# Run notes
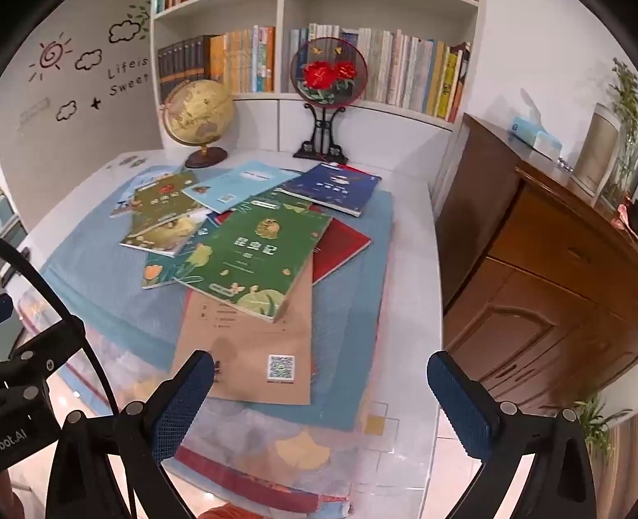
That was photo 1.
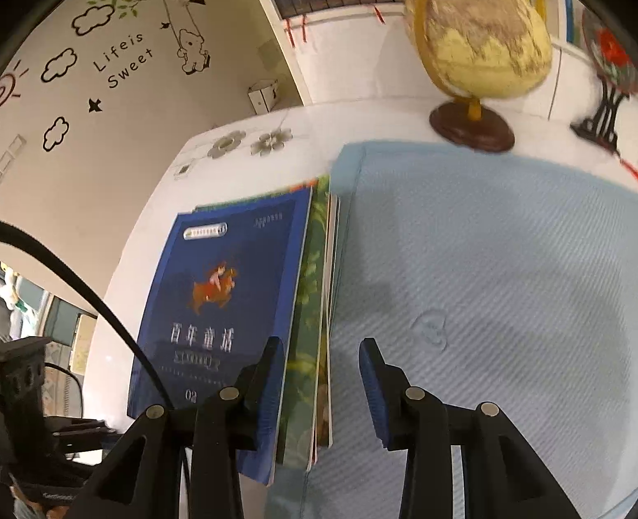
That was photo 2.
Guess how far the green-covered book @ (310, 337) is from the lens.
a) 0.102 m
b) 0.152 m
b) 0.152 m
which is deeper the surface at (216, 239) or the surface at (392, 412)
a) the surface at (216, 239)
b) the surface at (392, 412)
a) the surface at (216, 239)
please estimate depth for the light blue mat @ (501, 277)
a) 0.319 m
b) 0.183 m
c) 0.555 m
b) 0.183 m
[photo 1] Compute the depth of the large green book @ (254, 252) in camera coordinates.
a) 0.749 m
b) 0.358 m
b) 0.358 m
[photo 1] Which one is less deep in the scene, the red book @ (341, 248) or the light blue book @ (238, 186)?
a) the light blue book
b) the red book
b) the red book
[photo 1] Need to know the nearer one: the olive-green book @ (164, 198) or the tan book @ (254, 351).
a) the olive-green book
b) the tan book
b) the tan book
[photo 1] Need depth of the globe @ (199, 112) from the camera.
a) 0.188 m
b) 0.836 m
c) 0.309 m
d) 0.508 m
d) 0.508 m
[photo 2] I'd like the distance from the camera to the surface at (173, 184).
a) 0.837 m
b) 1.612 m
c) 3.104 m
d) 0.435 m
d) 0.435 m
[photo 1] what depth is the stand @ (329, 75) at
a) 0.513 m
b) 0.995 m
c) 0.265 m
a) 0.513 m
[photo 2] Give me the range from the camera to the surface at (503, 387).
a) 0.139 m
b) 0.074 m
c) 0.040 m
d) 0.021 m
a) 0.139 m
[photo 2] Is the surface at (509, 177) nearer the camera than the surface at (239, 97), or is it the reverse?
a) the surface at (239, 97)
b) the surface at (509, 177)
b) the surface at (509, 177)
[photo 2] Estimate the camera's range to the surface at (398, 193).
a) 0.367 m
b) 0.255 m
b) 0.255 m
